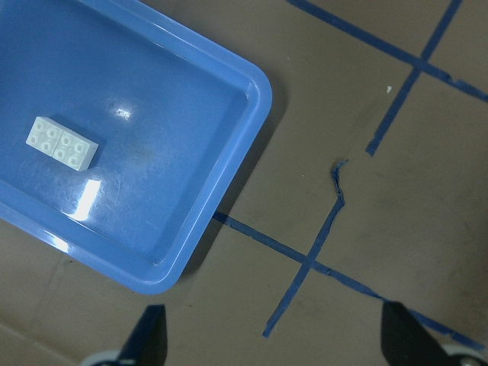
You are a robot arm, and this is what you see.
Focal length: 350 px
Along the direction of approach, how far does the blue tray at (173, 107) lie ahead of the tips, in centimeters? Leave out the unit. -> 23.7
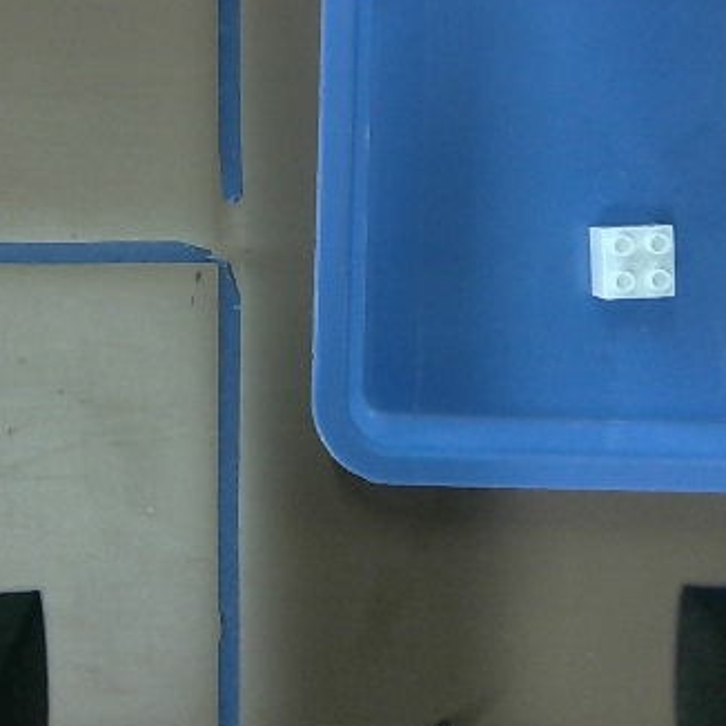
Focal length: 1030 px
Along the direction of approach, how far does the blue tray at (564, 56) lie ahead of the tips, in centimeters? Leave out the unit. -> 33.2
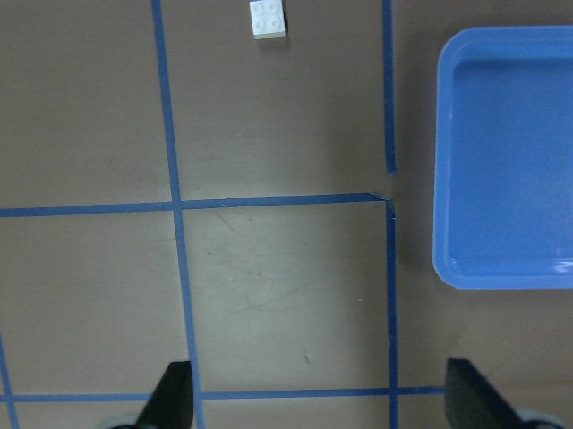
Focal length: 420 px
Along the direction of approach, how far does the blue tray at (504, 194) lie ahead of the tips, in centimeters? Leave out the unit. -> 30.8
